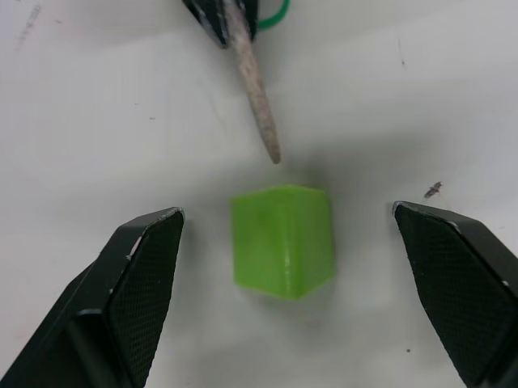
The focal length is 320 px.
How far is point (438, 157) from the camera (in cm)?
10.9
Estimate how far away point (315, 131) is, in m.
0.110
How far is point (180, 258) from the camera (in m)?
0.105
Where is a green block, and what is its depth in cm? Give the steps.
Pixel: (281, 224)
Endpoints: (281, 187), (285, 297)
Span in the image = √((285 − 281)² + (297 − 187)²) = 110 px
True span ≈ 2.8 cm
Depth = focal length × true span ÷ span in the image = 320 × 2.8 ÷ 110 = 8.1 cm
